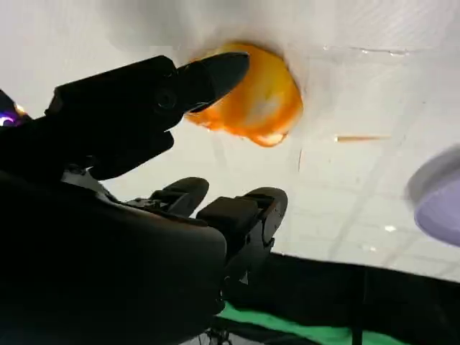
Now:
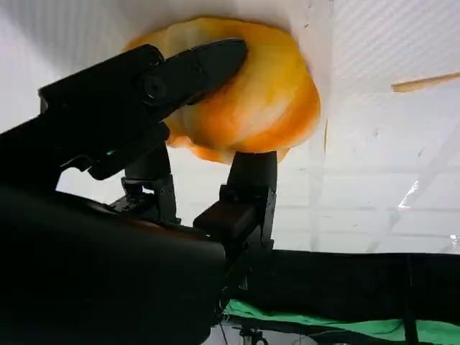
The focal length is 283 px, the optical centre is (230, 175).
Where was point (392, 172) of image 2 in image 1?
[341, 190]
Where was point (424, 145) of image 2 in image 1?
[358, 174]
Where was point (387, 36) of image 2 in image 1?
[333, 111]
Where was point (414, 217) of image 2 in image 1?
[359, 229]
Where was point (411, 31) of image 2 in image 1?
[344, 111]
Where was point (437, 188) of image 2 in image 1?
[370, 206]
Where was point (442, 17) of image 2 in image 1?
[357, 108]
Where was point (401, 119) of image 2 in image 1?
[343, 155]
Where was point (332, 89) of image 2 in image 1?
[305, 131]
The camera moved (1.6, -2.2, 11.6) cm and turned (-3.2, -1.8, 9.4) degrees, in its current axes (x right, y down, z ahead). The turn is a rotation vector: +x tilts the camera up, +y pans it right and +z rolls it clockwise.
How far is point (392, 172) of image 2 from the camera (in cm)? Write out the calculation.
Same point in image 1: (341, 190)
Lens distortion: small
Without the rotation = (341, 190) rotated by (3.2, 1.8, -9.4) degrees = (351, 155)
Parallax in x = 351 − 392 = -41 px
Pixels from centre = 351 − 230 = 121 px
Depth = (focal length × move right − pixels from centre × move ahead) / parallax = (283 × 1.6 − 121 × 11.6) / (-41) = (452.8 − 1403.6) / (-41) = -950.8 / (-41) = 23.2 cm
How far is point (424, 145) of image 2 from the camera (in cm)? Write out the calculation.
Same point in image 1: (358, 174)
Lens distortion: small
Without the rotation = (358, 174) rotated by (3.2, 1.8, -9.4) degrees = (366, 136)
Parallax in x = 366 − 424 = -58 px
Pixels from centre = 366 − 230 = 136 px
Depth = (focal length × move right − pixels from centre × move ahead) / parallax = (283 × 1.6 − 136 × 11.6) / (-58) = (452.8 − 1577.6) / (-58) = -1124.8 / (-58) = 19.4 cm
